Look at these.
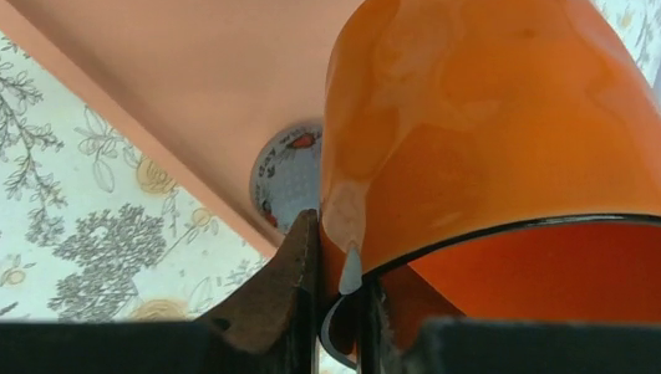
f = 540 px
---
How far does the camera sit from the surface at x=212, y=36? I'd say 27.7 cm.
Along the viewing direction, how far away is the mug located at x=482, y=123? 10.0 cm from the camera.
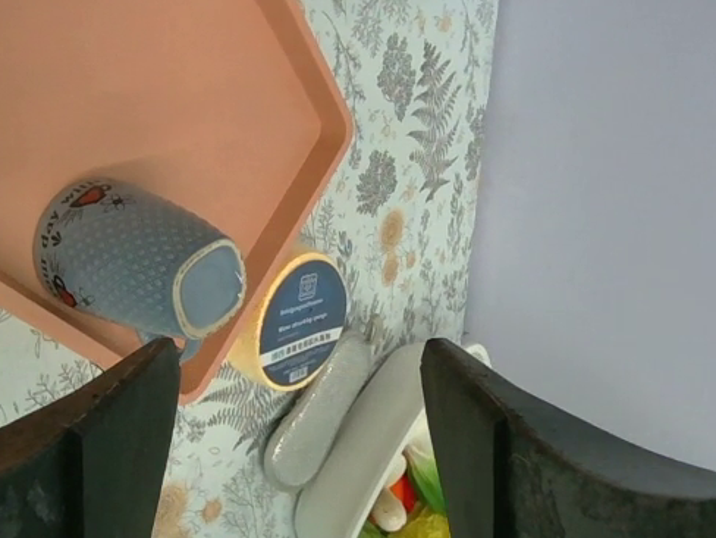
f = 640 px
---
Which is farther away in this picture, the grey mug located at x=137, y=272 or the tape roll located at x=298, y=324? The tape roll.
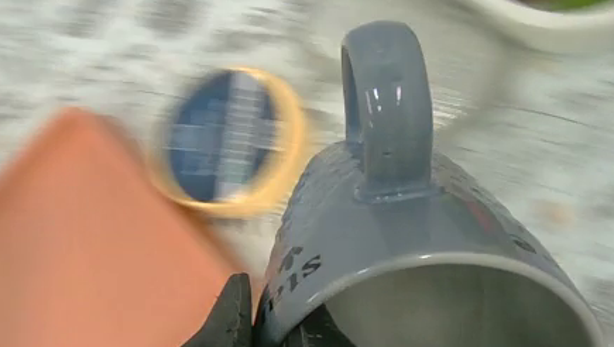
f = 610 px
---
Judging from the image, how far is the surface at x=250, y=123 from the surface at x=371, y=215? Around 29.2 cm, point to point.
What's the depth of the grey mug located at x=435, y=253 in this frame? I'd estimate 10.4 cm.
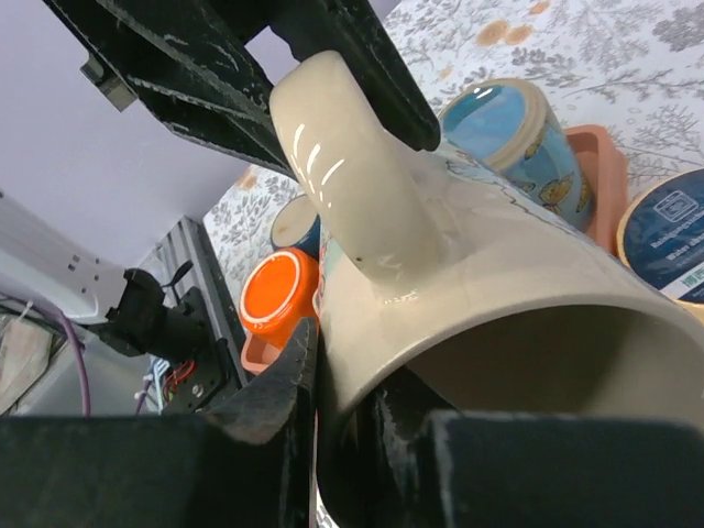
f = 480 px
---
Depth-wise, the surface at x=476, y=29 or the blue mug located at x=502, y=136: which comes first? Going with the blue mug located at x=502, y=136.
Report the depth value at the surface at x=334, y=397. Close to 8.5 cm.
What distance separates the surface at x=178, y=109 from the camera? It's roughly 15.4 cm from the lens.
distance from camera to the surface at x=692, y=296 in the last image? 27.2 cm or so.
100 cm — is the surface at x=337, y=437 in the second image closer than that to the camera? Yes.
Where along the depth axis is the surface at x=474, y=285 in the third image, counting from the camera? Approximately 15.4 cm.
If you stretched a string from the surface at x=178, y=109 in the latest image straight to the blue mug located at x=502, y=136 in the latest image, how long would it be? roughly 20.4 cm
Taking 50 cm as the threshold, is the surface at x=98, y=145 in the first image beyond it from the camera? No.
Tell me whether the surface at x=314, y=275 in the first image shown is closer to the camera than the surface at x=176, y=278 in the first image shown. Yes.
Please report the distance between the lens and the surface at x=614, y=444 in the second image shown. Its depth is about 8.6 cm.
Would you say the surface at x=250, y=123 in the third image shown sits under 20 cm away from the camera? No.
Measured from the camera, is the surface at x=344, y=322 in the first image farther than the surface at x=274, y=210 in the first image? No.
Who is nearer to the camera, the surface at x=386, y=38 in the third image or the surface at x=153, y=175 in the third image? The surface at x=386, y=38 in the third image is closer.
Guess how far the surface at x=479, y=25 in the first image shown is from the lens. Roughly 11.5 cm from the viewpoint.
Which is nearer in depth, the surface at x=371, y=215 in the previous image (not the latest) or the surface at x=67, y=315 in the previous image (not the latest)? The surface at x=371, y=215 in the previous image (not the latest) is nearer.
